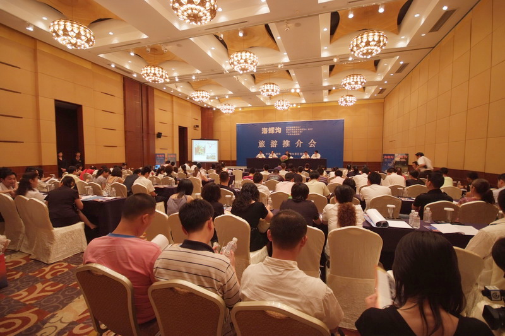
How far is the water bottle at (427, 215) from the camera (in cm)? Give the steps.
Endpoints: (427, 207), (427, 223)
Actual span ≈ 19.3 cm
Apparent span = 223 - 207 = 16 px
Focal length ≈ 210 px
Distance = focal length × actual span / apparent span = 210 × 19.3 / 16 = 253.3 cm
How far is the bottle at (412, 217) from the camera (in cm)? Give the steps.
Endpoints: (413, 209), (409, 225)
Actual span ≈ 18.7 cm
Apparent span = √((413 - 409)² + (225 - 209)²) = 16 px
Distance = focal length × actual span / apparent span = 210 × 18.7 / 16 = 245.4 cm
